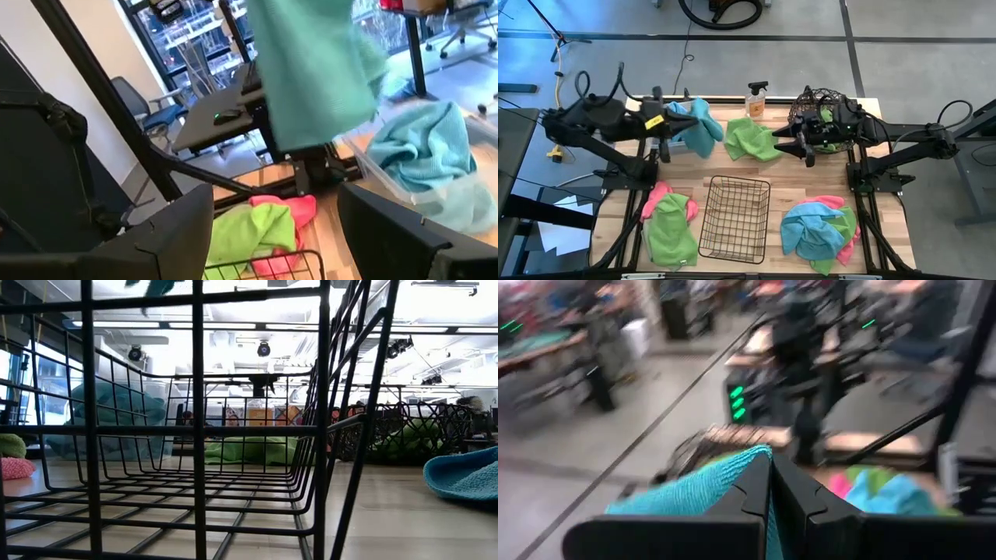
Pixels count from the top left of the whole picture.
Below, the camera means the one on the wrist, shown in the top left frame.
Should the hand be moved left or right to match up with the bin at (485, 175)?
Right
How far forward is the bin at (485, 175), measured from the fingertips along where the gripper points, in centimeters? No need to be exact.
About 24 cm
